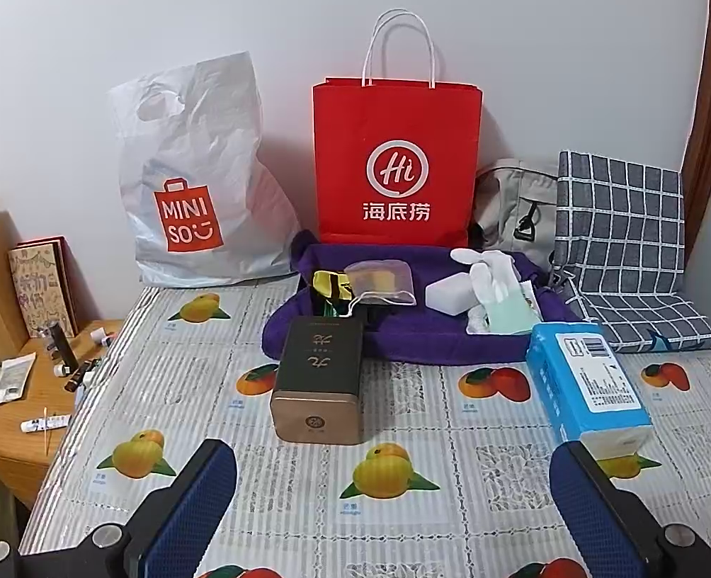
(1) distance camera the spot at (23, 367)
Solution: The spot at (23, 367) sits about 715 mm away.
(2) I'm trying to tell which is farther from the camera, the spot at (272, 360) or the spot at (69, 166).
Solution: The spot at (69, 166) is farther.
(3) How far into the scene is the spot at (222, 537), counting from the camera?
Solution: Estimated at 313 mm.
(4) Compute the norm of the vector from the spot at (272, 360) to the spot at (222, 537).
Solution: Straight line: 224 mm.
(5) how far away is the spot at (541, 312) from the camera in this shot
Solution: Close to 536 mm.
(6) How much distance lies between the spot at (69, 166) and the spot at (373, 158), point to point?
Solution: About 592 mm apart.
(7) Along the viewing direction, how far away is the spot at (683, 384)?
Solution: Roughly 443 mm.
